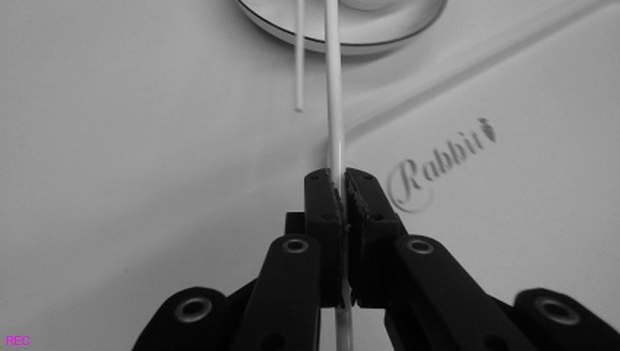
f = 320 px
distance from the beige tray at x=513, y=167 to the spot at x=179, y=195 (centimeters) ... 22
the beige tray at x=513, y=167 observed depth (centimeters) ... 22
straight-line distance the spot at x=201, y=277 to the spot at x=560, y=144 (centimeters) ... 26
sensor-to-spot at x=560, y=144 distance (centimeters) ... 23
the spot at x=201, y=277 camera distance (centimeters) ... 17
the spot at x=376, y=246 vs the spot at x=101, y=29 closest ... spot at x=376, y=246
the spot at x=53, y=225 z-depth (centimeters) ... 18
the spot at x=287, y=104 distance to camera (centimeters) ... 23
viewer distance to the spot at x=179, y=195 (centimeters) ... 19
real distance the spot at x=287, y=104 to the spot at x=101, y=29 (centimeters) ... 16
